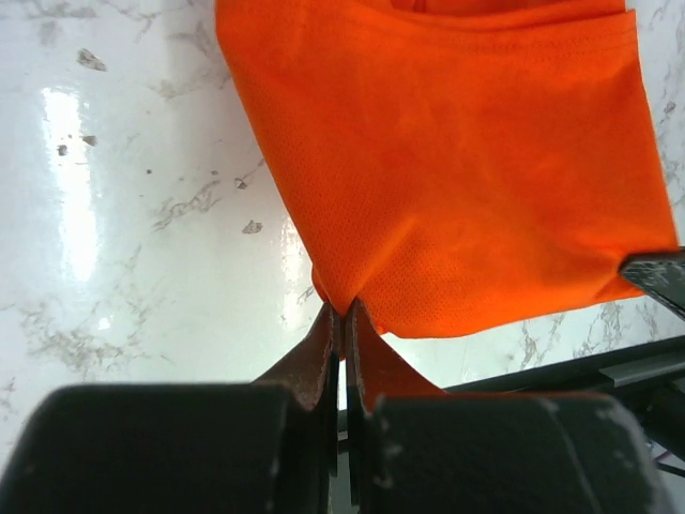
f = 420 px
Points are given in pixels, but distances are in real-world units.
[INFO] pixel (106, 321) distance from pixel (335, 277): 0.144m
[INFO] pixel (580, 174) distance from pixel (267, 215): 0.170m
[INFO] pixel (610, 232) distance from pixel (297, 45): 0.181m
[INFO] pixel (610, 232) range from camera: 0.216m
[INFO] measured depth of pixel (106, 321): 0.219m
[INFO] distance camera to pixel (580, 174): 0.221m
[INFO] d_depth(pixel (267, 215), pixel (297, 45)): 0.051m
